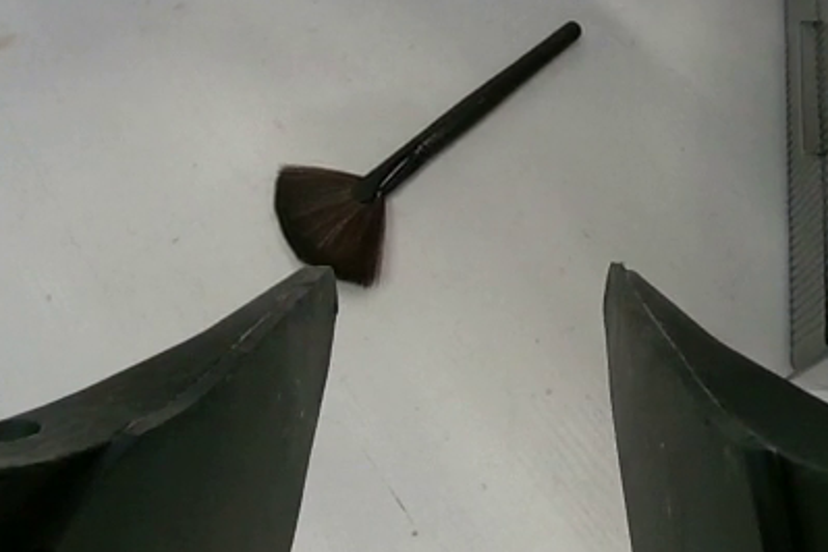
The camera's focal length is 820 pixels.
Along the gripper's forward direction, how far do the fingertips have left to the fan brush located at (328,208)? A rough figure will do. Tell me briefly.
167 mm more.

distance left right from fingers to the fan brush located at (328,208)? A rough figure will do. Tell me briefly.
I'd say 80 mm left.

